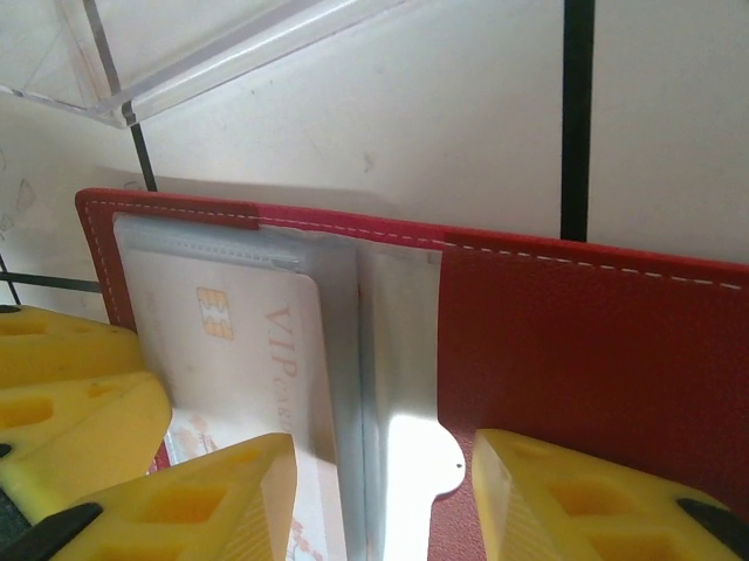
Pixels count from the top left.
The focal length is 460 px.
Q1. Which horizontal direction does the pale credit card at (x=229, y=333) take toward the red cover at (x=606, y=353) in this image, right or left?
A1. right

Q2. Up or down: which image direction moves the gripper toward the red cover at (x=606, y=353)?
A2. up

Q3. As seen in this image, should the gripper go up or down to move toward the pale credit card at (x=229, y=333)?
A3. up

